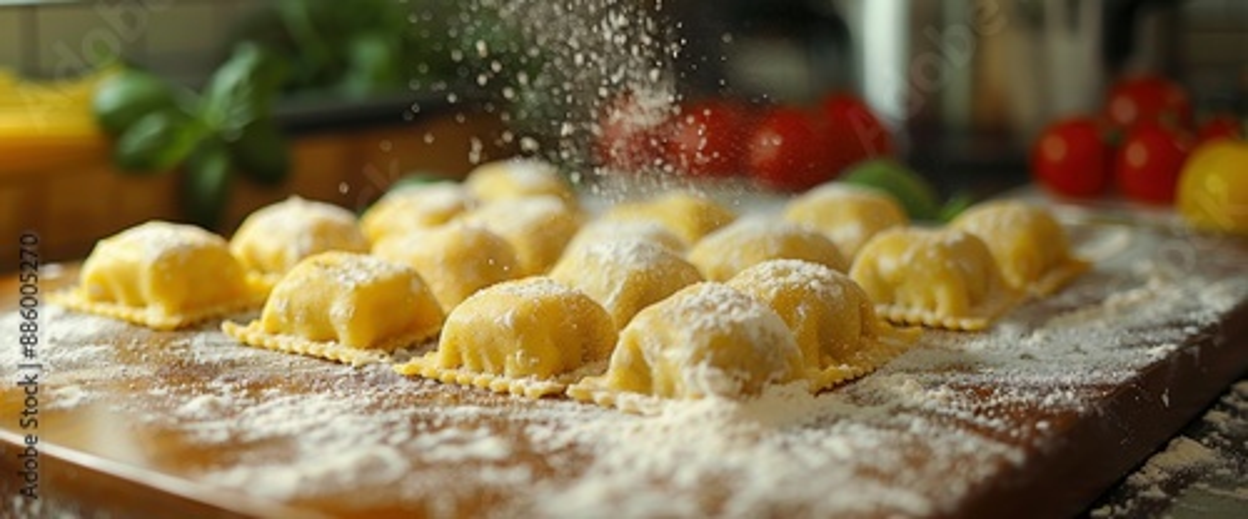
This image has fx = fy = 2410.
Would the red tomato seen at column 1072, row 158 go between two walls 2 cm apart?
No.
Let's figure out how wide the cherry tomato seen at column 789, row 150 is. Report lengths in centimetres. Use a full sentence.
The true width of the cherry tomato seen at column 789, row 150 is 3.1 cm.
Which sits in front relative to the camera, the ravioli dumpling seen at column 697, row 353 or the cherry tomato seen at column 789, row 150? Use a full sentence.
Of the ravioli dumpling seen at column 697, row 353 and the cherry tomato seen at column 789, row 150, the lower depth value goes to the ravioli dumpling.
